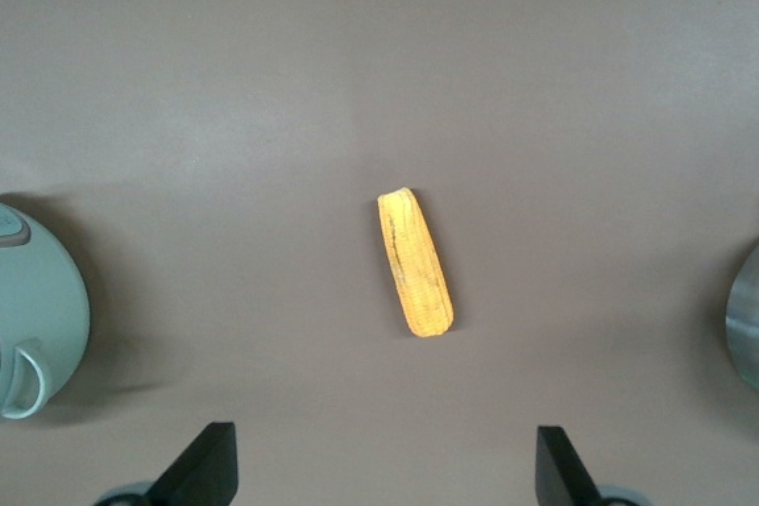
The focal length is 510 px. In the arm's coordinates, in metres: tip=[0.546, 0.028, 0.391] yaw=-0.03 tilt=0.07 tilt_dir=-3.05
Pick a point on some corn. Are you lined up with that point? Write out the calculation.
Corn: pixel (415, 262)
Where the gripper would land: (433, 267)
Gap right in the picture ≈ -0.018 m
Gap up in the picture ≈ 0.005 m
Picture right, in the arm's axes = (cos(yaw), sin(yaw)) = (cos(-0.03), sin(-0.03)) = (1.000, -0.030)
Picture up, in the arm's axes = (-sin(yaw), cos(yaw)) = (0.030, 1.000)
Move = gap right × picture right + gap up × picture up = -0.018 × (1.000, -0.030) + 0.005 × (0.030, 1.000) = (-0.018, 0.006) m
Target = tip + move = (0.546, 0.028) + (-0.018, 0.006) = (0.528, 0.034) m
Distance to move = √((-0.018)² + 0.006²) = 0.019 m
Lined up (within 0.02 m)? 0.019 < 0.02, so yes
